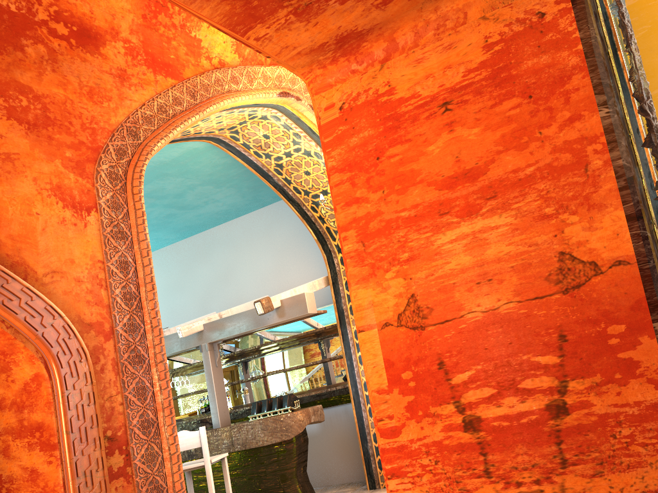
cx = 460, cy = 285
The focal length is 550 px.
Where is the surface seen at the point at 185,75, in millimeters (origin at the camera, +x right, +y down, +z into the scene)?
(-2272, -1713, 4454)

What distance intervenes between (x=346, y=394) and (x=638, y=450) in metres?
6.71

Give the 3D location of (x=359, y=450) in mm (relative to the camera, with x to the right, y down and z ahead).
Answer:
(-1425, 2381, 7910)

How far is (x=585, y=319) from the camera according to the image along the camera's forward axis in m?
1.77

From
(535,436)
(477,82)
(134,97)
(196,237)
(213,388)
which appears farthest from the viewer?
(196,237)

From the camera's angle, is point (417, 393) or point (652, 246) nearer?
point (652, 246)

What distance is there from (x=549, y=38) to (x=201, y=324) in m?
6.55

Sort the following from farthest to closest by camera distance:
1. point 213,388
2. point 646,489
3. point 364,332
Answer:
point 213,388, point 364,332, point 646,489

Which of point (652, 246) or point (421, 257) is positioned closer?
point (652, 246)

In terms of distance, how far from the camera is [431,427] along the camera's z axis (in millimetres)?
1983

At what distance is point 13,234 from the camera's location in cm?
303

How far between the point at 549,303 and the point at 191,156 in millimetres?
6011

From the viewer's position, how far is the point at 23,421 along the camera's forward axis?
3.09m

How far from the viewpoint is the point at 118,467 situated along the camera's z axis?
3238 millimetres

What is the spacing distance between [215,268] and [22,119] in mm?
6133

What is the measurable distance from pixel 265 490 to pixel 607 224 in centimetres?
627

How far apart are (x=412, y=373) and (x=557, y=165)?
90cm

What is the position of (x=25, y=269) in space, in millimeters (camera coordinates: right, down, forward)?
(-2421, -91, 3040)

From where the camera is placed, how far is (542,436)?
5.97ft

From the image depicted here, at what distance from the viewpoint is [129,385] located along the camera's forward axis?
3.39 m

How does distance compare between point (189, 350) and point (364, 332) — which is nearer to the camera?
point (364, 332)

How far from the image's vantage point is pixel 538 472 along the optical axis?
182cm

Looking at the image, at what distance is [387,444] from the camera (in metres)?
2.06
